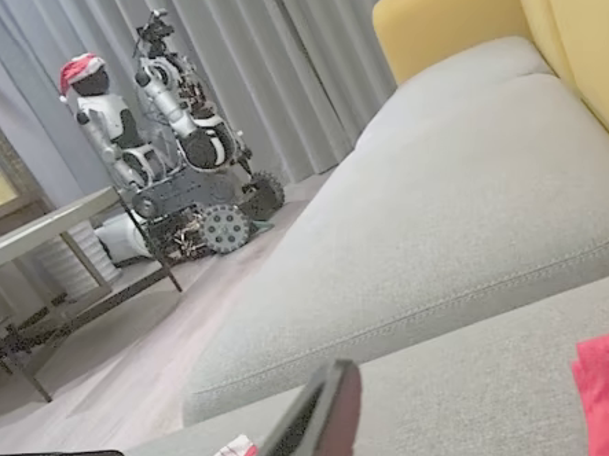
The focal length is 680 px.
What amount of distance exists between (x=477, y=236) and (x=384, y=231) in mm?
155

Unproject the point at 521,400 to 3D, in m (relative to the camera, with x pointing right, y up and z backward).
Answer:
(0.109, -0.088, -0.330)

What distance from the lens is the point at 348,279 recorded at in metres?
0.745

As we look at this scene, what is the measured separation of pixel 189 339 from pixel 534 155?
1.528 m

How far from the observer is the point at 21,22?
4.101m

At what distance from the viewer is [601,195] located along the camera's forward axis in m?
0.661

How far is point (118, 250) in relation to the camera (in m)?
3.797

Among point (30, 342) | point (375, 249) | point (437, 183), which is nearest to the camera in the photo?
point (375, 249)

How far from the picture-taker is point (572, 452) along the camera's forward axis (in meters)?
0.272

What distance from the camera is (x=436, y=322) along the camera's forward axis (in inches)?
24.92

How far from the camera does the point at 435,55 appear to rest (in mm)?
2814

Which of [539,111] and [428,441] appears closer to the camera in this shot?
[428,441]

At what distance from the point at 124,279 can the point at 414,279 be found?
3082mm

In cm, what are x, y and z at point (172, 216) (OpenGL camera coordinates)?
(-56.0, 3.9, -330.5)

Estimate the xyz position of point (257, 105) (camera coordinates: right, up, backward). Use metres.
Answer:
(-0.221, 0.642, -3.925)

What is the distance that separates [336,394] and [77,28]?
4219 mm

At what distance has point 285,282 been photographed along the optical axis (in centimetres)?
84.3

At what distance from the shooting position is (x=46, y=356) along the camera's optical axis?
2.830 meters

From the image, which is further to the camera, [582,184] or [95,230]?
[95,230]

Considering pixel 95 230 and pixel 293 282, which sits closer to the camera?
pixel 293 282

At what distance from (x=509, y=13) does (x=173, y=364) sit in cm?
177.9

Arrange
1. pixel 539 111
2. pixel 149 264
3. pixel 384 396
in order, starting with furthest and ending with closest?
pixel 149 264 > pixel 539 111 > pixel 384 396

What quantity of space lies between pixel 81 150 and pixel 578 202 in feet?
12.634
